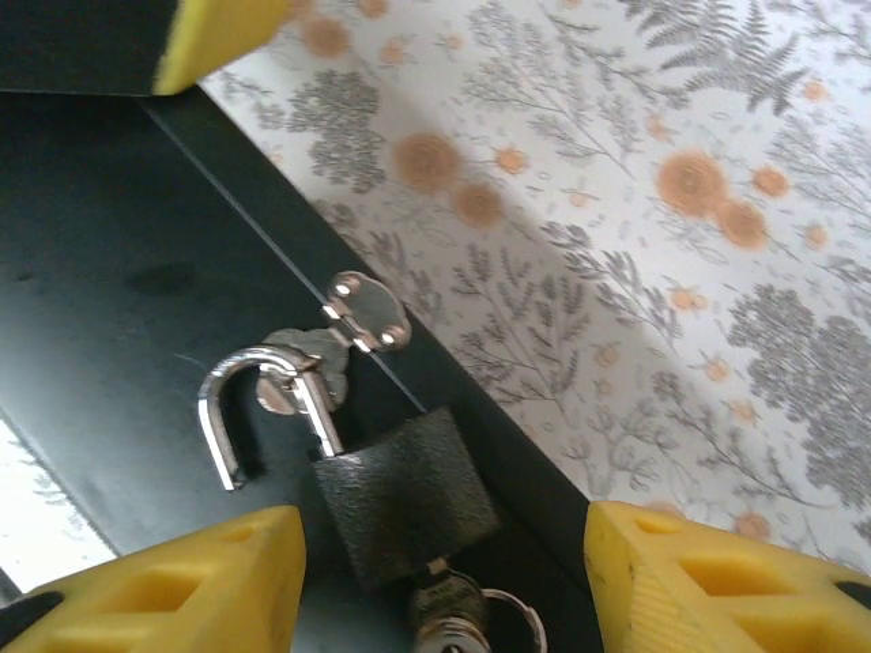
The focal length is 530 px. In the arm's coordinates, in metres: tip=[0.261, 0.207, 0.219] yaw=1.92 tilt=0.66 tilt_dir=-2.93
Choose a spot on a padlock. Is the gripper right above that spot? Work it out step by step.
Padlock: pixel (398, 493)
Going straight down, the gripper lands at: (439, 519)
Gap right in the image ≈ -0.008 m
Gap up in the image ≈ 0.006 m
Image right, in the arm's axes = (cos(yaw), sin(yaw)) = (cos(1.92), sin(1.92)) = (-0.342, 0.940)
Image up, in the arm's axes = (-sin(yaw), cos(yaw)) = (-0.940, -0.342)
Move = gap right · image right + gap up · image up = -0.008 · (-0.342, 0.940) + 0.006 · (-0.940, -0.342) = (-0.003, -0.010) m
New position = tip + move = (0.261, 0.207) + (-0.003, -0.010) = (0.258, 0.197) m
Distance to move = √((-0.003)² + (-0.010)²) = 0.010 m
Lined up (within 0.02 m)? 0.010 < 0.02, so yes
